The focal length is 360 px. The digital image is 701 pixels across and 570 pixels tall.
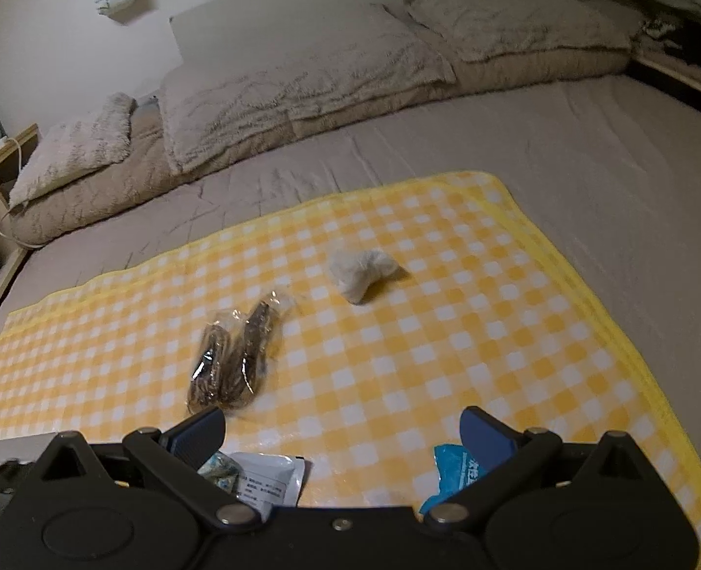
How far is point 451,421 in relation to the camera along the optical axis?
0.273 meters

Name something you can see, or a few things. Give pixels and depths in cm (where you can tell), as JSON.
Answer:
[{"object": "folded duvet", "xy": [289, 92], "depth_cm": 73.1}, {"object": "blue packet", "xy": [455, 469], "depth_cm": 23.0}, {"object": "sachet", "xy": [269, 484], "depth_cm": 24.7}, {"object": "cord bag", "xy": [235, 361]}]

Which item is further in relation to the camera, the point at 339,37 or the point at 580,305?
the point at 339,37

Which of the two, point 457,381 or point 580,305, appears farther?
point 580,305

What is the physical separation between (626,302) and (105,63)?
53.40 inches

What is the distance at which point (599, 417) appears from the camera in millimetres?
239

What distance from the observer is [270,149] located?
76.1 centimetres

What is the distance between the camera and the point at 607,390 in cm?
25.3

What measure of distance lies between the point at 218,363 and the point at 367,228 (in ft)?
0.827

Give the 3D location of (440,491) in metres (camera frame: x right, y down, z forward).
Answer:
(0.067, 0.150, 0.230)

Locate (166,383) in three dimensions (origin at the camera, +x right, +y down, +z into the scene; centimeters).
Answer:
(-20.9, 10.8, 36.3)

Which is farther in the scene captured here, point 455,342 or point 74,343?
point 74,343

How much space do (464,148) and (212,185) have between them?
1.637ft

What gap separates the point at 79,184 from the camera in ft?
2.312

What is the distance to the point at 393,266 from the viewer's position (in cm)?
39.4

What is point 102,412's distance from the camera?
348 millimetres

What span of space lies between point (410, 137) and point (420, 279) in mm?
389

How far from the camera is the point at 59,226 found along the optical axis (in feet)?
2.289
